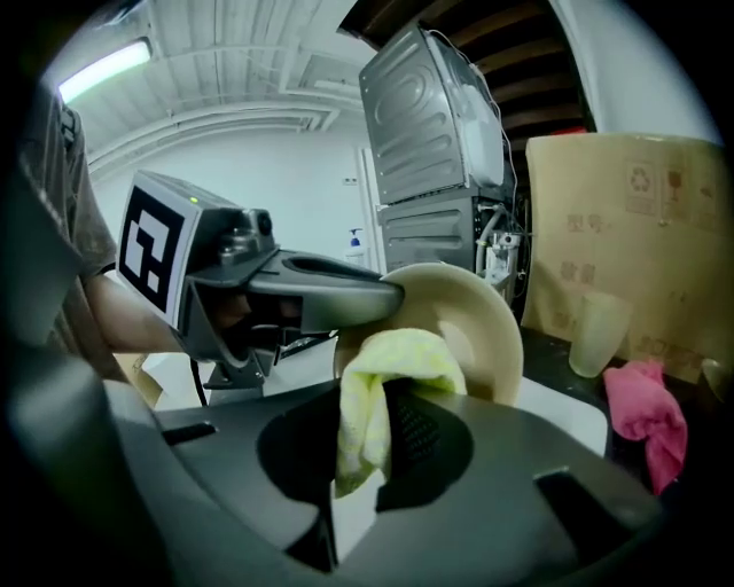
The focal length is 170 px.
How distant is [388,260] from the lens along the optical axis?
93.4 centimetres

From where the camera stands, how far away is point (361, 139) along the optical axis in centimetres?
202.3

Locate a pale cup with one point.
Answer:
[595,334]

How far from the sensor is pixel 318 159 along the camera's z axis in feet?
6.077

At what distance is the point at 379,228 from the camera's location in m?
2.482

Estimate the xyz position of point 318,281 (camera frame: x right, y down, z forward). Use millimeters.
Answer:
(-29, -5, 99)

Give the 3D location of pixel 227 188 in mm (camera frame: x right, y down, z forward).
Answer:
(-1555, -1130, 1441)

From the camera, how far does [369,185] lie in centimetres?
224.5

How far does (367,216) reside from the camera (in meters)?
2.357

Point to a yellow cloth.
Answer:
(379,380)

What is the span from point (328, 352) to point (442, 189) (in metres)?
0.632

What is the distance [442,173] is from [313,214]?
6.045 feet

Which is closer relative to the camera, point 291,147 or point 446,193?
point 446,193

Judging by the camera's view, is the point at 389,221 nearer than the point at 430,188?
No

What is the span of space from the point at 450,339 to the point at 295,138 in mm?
2626

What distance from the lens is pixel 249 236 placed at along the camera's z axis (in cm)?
9.7

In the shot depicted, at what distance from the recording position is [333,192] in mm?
2053

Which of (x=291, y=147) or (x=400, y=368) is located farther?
(x=291, y=147)

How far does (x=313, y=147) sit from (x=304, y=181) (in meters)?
0.500
